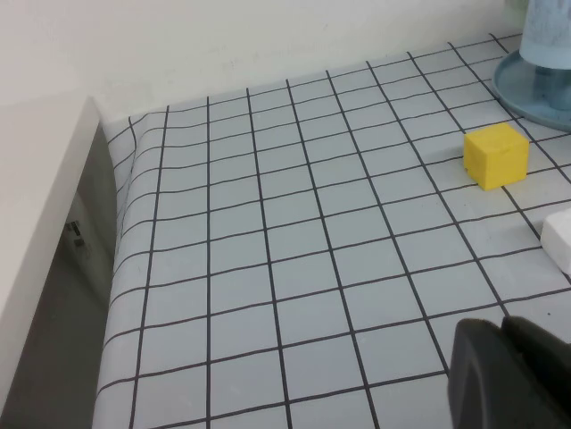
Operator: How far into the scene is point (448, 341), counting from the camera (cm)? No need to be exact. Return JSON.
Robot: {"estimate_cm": 36}
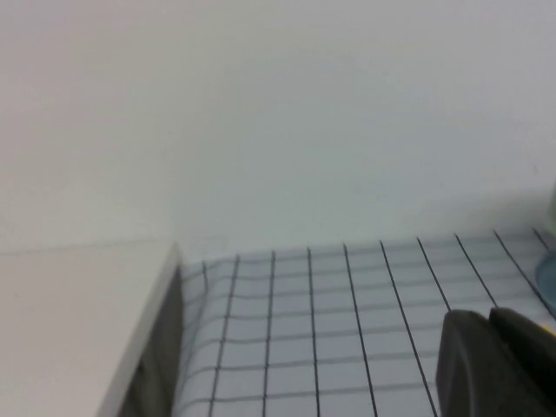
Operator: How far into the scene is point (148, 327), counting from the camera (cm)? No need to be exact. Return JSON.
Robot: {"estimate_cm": 63}
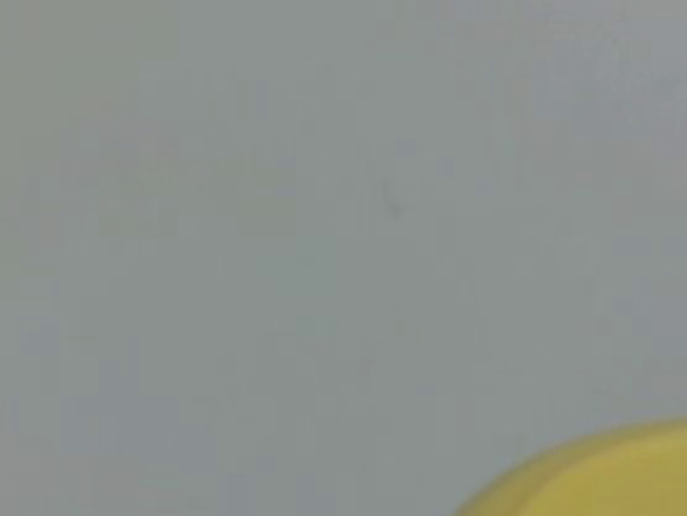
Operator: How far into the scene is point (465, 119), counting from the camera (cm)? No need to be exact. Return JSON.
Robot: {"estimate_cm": 55}
